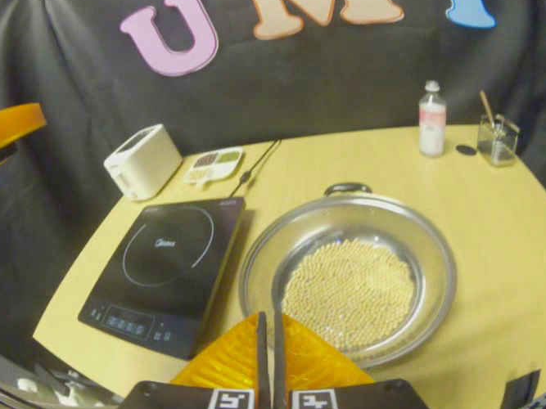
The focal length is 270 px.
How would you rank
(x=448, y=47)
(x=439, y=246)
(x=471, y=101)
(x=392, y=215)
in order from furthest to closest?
(x=471, y=101) → (x=448, y=47) → (x=392, y=215) → (x=439, y=246)

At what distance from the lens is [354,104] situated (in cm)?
61.8

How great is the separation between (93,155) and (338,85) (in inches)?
34.27

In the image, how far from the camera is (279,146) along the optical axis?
2.368ft

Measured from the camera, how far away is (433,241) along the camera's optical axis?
0.295 metres

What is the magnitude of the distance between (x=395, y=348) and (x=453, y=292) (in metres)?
0.096

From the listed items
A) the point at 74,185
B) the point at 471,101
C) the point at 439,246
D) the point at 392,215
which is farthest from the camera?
the point at 74,185

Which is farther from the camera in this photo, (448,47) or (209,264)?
(448,47)

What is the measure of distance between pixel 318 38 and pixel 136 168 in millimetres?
581

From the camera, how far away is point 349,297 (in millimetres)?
320

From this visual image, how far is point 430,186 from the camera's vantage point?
44.3 centimetres

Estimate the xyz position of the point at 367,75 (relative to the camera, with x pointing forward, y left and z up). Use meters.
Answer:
(0.550, -0.237, 0.366)

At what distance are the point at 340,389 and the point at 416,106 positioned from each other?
2.414ft

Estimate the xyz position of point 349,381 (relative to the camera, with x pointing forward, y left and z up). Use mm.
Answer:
(72, -28, -73)

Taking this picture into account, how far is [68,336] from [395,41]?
102.9cm

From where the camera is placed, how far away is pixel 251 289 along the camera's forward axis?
1.004 feet

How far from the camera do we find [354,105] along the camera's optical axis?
621 mm

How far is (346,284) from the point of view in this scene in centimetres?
33.7

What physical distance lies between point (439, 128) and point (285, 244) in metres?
0.434

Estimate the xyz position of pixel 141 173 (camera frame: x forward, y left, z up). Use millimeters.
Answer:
(614, 341, 92)

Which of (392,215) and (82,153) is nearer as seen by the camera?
(392,215)

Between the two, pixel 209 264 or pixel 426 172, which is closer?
pixel 209 264

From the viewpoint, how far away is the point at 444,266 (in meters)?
0.264
